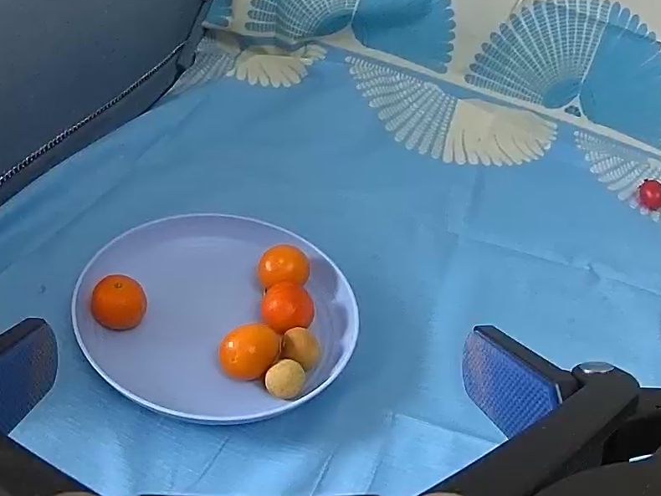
[request] To back away from the orange fruit seen at (116,297), should the gripper move toward the left or right side of the image?
[reply] Right
[request] Claim one: the plate seen at (195,267) is longer than the orange fruit seen at (116,297). Claim two: the plate seen at (195,267) is shorter than the orange fruit seen at (116,297). Which one can be accepted, claim two or claim one?
[reply] Claim one
[request] Scanning the image right to left, which of the orange fruit seen at (116,297) or the small fruit seen at (289,308) would the arm reach last?
[reply] The orange fruit
[request] Which would less easily pass through a narrow gap, the orange fruit seen at (116,297) or the plate seen at (195,267)?
[reply] The plate
